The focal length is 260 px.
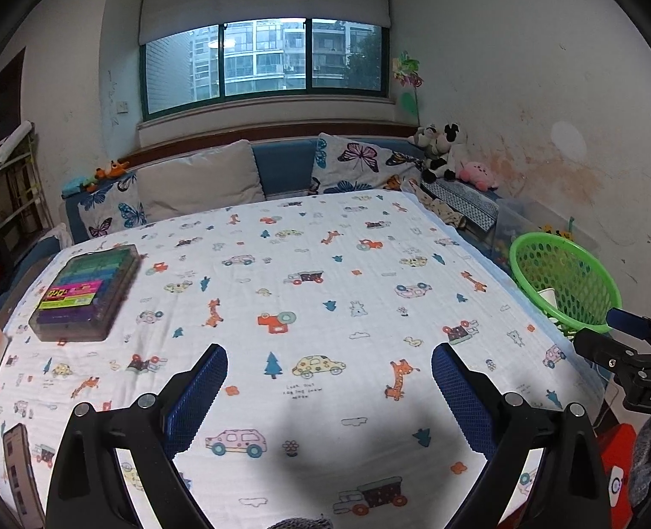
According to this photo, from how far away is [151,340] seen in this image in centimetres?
26.7

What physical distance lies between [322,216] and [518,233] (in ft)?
2.488

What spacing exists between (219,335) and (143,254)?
0.304 m

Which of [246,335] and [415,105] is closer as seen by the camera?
[246,335]

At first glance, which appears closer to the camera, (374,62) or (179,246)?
(179,246)

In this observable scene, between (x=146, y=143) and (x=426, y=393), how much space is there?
2.205 m

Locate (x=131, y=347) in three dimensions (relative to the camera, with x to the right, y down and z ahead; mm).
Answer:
(-247, 103, 254)

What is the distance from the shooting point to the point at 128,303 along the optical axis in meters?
0.323

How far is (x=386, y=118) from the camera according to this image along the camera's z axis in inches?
75.40

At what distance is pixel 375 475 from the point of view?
154 mm

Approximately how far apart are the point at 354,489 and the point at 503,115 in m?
1.492

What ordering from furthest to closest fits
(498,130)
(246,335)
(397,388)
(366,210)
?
(498,130)
(366,210)
(246,335)
(397,388)

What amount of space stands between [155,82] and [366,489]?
2.470 metres

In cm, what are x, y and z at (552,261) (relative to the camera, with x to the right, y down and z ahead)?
(50.3, -1.2, 41.9)

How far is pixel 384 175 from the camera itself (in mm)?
1255

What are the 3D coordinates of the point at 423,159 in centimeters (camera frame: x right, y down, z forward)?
(58.4, -63.0, 140.8)

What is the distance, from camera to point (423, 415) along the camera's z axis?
19.7 centimetres

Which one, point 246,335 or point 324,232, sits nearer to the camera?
point 246,335

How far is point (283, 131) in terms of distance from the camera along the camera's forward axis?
1.424 metres

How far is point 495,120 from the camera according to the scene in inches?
39.19

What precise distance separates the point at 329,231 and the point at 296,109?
1.665 meters

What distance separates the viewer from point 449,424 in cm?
18.5

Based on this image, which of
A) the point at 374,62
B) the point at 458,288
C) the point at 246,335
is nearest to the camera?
the point at 246,335
